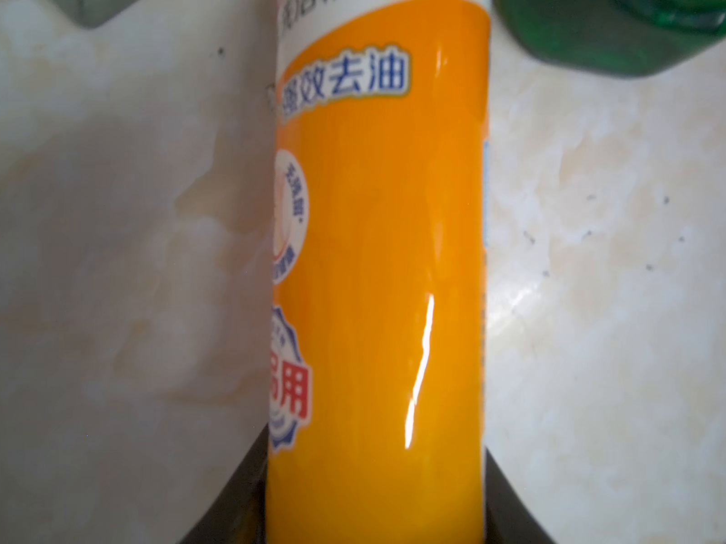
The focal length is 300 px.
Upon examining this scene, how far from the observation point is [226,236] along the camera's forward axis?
10.2 cm

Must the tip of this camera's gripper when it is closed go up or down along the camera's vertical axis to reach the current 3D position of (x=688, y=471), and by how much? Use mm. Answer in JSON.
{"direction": "down", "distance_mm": 29}

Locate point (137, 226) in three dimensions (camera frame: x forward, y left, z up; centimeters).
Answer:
(9.9, 7.4, 1.4)

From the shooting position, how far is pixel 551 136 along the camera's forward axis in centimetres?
11.5

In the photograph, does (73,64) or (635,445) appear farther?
(635,445)

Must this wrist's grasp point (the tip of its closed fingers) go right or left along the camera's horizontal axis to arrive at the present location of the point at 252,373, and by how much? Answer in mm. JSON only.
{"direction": "left", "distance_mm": 37}

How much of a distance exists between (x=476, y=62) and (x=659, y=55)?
0.307ft

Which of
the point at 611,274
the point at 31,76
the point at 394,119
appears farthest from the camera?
the point at 611,274

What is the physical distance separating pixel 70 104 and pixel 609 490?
233mm

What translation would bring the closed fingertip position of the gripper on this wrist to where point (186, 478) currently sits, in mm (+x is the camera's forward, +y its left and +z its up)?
(7, 59, -18)

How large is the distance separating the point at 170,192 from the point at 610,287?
0.166 metres

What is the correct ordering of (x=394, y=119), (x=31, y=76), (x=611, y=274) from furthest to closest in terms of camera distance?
(x=611, y=274)
(x=31, y=76)
(x=394, y=119)

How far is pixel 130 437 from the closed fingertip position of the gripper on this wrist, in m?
0.076

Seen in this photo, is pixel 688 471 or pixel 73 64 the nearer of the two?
pixel 73 64

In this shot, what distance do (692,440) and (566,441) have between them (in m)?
0.056

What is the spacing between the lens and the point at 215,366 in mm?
104

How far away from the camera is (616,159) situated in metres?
0.119

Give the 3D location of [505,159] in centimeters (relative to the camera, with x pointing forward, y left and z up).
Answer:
(11.3, -5.3, 4.0)

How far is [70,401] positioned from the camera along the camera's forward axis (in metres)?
0.098

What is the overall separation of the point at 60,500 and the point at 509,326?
16.1cm

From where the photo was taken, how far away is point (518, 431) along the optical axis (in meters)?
0.118

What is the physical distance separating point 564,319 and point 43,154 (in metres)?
0.188

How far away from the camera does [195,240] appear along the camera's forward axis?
10.1 centimetres

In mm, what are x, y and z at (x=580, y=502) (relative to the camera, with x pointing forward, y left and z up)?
(122, -85, -84)

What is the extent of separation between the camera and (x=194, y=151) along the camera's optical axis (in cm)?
10.0

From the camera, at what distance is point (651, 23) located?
0.088 metres

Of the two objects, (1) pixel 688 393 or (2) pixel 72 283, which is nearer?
(2) pixel 72 283
